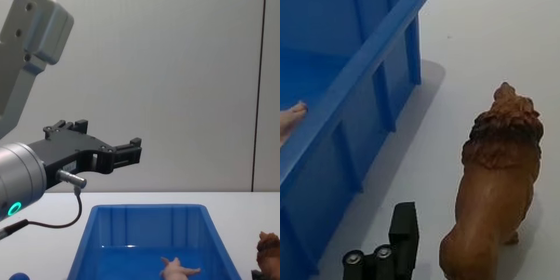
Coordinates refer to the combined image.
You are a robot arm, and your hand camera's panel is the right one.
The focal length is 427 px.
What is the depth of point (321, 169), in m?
0.177
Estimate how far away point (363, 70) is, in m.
0.195
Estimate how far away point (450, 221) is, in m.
0.217
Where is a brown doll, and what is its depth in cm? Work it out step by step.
Position in the image: (492, 168)
Edges: (458, 190), (530, 206)
Apparent size = sqrt((530 - 458)^2 + (206 - 190)^2) = 74 px
Real size: about 3.0 cm
Distance = focal length * real size / apparent size = 427 * 3.0 / 74 = 17.3 cm
